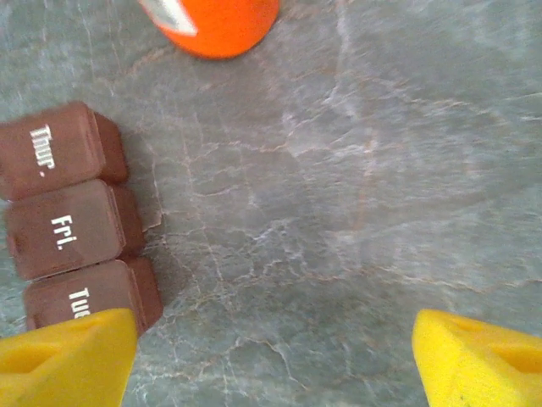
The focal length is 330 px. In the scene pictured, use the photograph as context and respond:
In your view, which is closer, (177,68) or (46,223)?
(46,223)

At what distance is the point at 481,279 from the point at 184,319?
117 mm

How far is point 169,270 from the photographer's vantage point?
133 millimetres

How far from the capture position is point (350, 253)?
130 millimetres

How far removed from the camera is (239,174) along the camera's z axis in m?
0.133

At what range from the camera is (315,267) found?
0.130 meters

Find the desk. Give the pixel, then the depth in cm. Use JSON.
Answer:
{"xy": [356, 170], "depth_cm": 13.1}

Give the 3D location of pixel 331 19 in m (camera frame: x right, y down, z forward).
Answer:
(0.023, -0.073, 0.133)

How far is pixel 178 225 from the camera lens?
0.439 feet

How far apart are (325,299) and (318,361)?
0.96 inches

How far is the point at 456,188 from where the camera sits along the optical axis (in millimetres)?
128

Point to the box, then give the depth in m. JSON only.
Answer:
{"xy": [72, 230], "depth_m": 0.113}

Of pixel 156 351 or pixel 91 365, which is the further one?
pixel 156 351

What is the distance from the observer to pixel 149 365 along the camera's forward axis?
0.133 meters

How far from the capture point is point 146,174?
135 millimetres

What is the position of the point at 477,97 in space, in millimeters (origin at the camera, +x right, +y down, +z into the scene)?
(80, -40, 129)

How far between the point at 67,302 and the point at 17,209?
1.45 inches

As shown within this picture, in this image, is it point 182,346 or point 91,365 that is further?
point 182,346

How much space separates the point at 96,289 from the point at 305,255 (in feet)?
0.249
